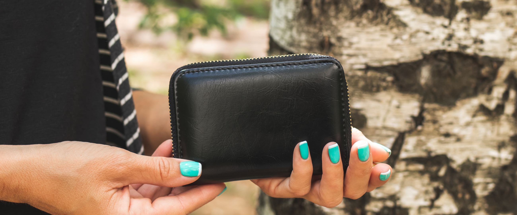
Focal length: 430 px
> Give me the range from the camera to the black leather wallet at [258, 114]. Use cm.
27.1 cm
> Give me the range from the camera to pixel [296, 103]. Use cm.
27.1 cm
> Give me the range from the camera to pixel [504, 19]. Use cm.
30.4 cm
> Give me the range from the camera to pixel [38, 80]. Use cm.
28.2 cm
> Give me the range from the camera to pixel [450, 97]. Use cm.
31.7 cm
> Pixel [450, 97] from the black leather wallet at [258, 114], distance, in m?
0.150 m
